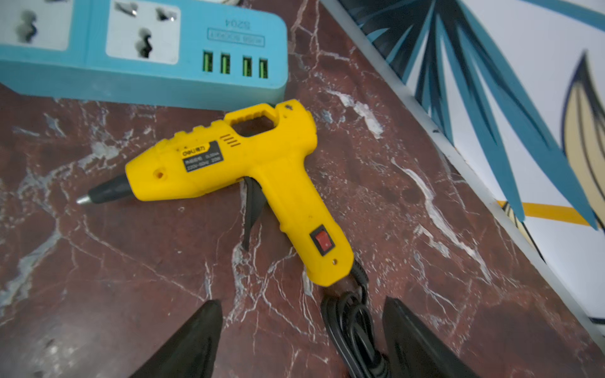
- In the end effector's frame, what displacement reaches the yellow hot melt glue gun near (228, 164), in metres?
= left 0.041, up 0.045, forward 0.049
